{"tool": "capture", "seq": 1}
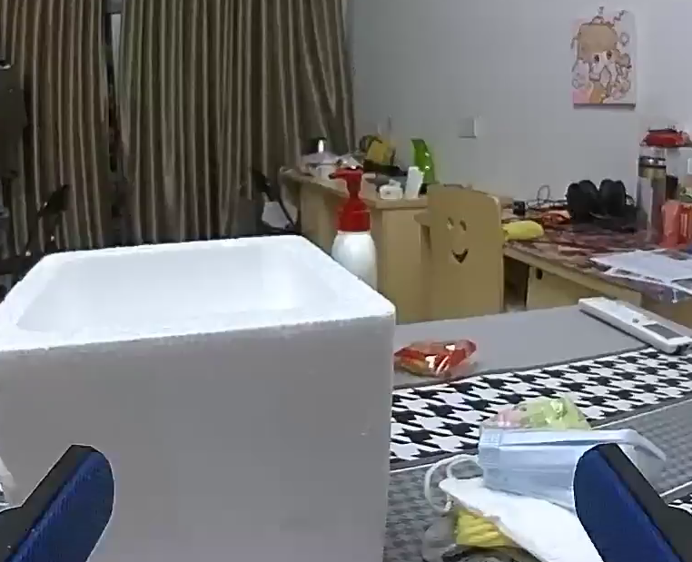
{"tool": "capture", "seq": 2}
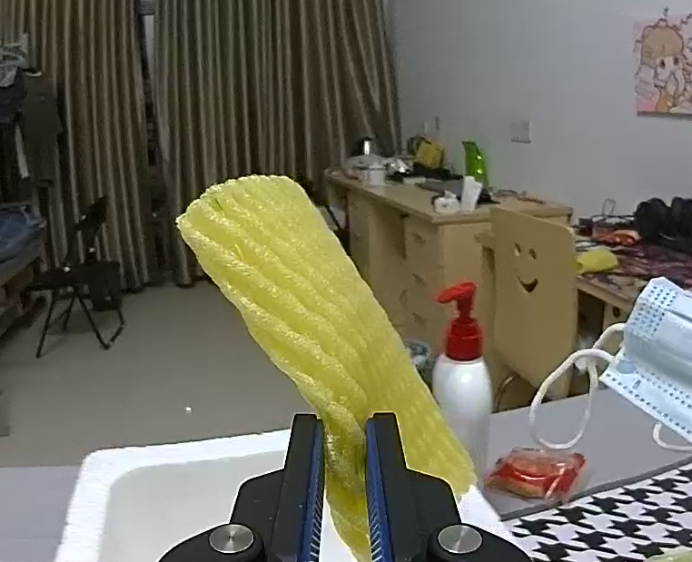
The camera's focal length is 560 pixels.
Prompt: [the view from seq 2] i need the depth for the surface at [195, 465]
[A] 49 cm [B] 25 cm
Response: B

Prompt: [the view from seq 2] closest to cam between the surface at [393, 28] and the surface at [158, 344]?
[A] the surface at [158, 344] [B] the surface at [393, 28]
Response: A

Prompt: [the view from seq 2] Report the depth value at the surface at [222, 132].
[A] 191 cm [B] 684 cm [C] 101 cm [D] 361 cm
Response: D

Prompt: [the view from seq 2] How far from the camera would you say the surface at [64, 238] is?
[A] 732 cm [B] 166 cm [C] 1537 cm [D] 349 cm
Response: D

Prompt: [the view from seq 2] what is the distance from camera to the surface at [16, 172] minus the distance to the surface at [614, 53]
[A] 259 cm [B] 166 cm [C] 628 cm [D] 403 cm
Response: B

